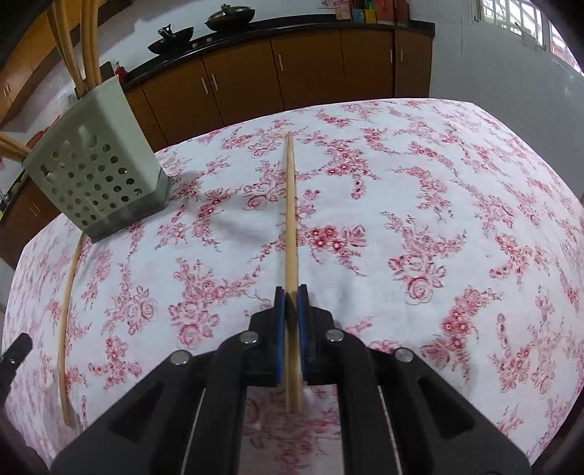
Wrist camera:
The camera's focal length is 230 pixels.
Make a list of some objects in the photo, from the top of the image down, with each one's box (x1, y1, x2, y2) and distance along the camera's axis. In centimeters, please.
1. brown wooden cabinet: [271, 29, 344, 110]; 101.7 cm
2. brown wooden cabinet: [203, 39, 283, 126]; 100.3 cm
3. brown wooden cabinet: [143, 58, 223, 145]; 98.2 cm
4. brown wooden cabinet: [126, 87, 168, 152]; 87.4 cm

